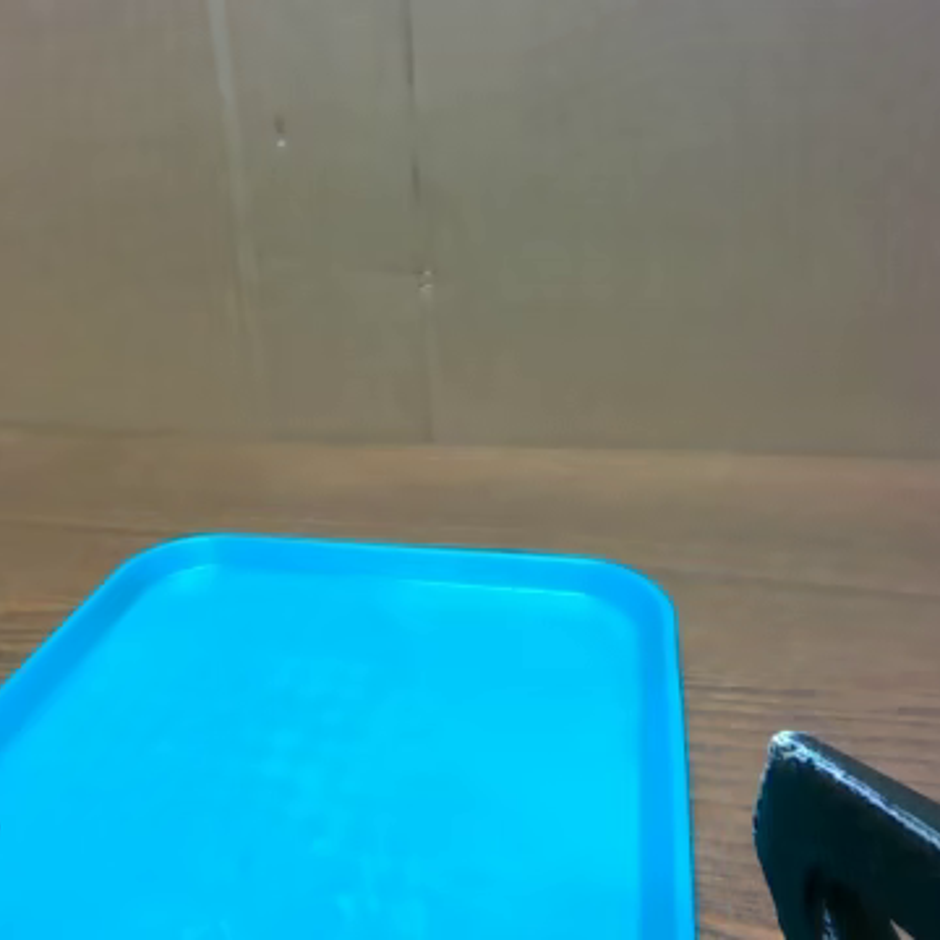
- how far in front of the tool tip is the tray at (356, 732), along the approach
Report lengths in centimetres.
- ~21.3 cm
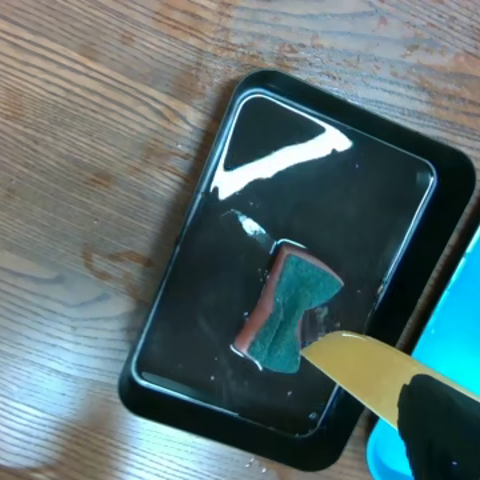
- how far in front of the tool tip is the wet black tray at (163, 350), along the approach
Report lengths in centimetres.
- ~21.3 cm
